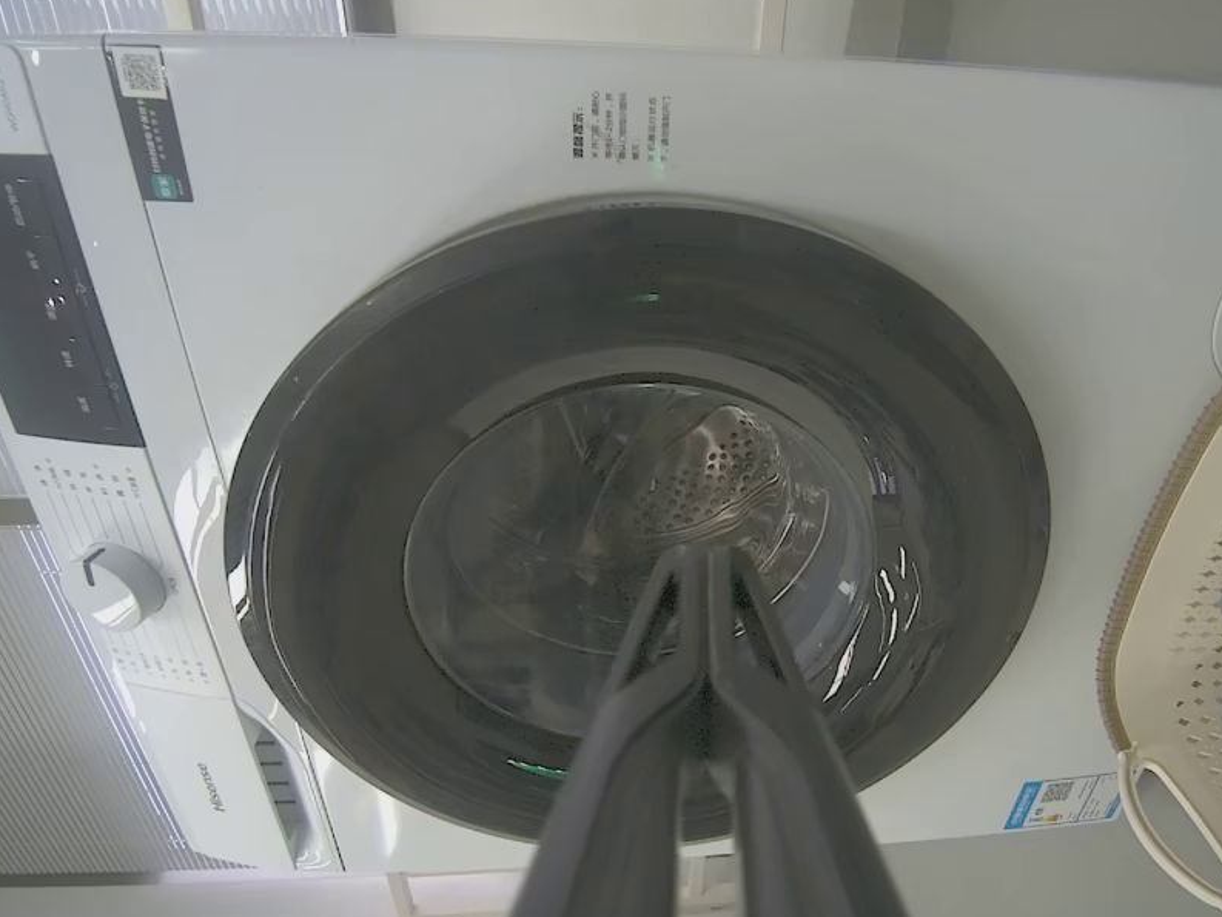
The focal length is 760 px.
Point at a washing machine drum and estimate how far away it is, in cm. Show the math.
Location: (627, 381)
Edge pixels: (238, 572), (1039, 447)
Size in the image = sqrt((1039 - 238)^2 + (572 - 447)^2) = 811 px
Actual size: about 44.2 cm
Depth = focal length * actual size / size in the image = 760 * 44.2 / 811 = 41.4 cm
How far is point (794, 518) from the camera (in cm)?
53.3
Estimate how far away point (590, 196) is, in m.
0.37
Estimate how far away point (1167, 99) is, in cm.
37.5
